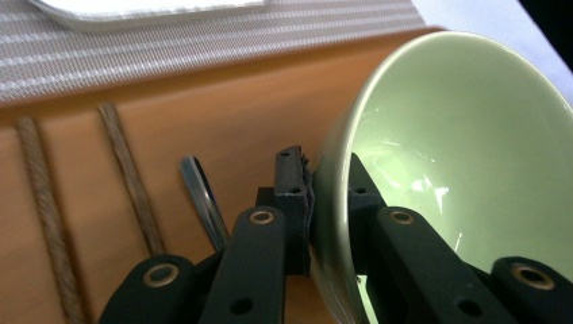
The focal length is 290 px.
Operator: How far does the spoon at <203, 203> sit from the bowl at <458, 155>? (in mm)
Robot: The distance from the bowl at <458, 155> to the spoon at <203, 203> is 144 mm.
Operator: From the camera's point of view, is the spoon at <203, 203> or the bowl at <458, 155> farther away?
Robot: Between the bowl at <458, 155> and the spoon at <203, 203>, the greater distance from the camera belongs to the bowl.
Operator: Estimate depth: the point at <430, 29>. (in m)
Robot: In this image, the depth of the point at <430, 29> is roughly 0.267 m.
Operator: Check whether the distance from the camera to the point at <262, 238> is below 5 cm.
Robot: no
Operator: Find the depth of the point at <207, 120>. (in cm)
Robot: The distance from the camera to the point at <207, 120> is 16.0 cm.
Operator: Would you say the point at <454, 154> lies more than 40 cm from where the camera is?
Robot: no
